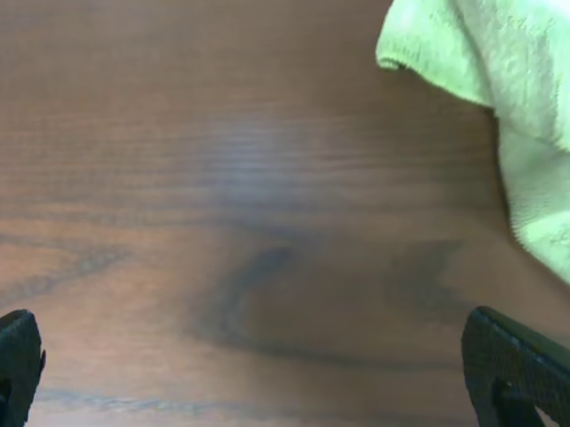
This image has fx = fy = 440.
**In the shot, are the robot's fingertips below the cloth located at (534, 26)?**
yes

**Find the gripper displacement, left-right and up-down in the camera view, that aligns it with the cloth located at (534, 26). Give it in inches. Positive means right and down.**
5, -2

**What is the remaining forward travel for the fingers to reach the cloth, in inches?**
5

